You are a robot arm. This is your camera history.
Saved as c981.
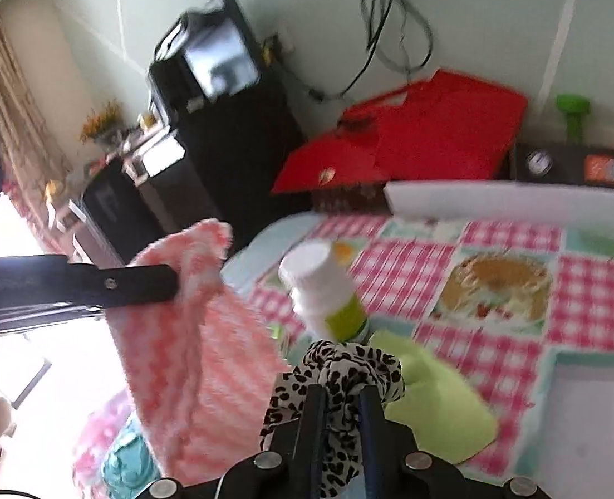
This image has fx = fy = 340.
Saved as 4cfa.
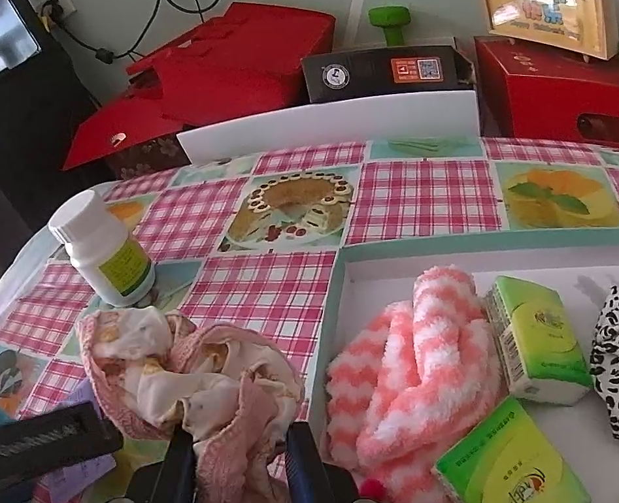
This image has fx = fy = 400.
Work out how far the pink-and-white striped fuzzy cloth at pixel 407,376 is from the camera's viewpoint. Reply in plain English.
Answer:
It's about 18.3 cm away.
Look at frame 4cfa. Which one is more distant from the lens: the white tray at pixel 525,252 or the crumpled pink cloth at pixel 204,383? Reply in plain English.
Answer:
The white tray is deeper.
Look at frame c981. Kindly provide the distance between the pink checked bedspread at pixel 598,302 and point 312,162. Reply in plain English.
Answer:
~60.0 cm
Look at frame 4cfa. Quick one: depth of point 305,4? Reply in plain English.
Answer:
Close to 65.0 cm.
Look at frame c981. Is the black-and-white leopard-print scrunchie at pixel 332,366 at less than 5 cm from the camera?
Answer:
no
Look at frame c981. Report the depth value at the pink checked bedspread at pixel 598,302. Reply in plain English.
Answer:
Close to 22.7 cm.
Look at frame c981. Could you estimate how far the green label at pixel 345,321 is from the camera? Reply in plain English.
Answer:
Looks like 30.3 cm.
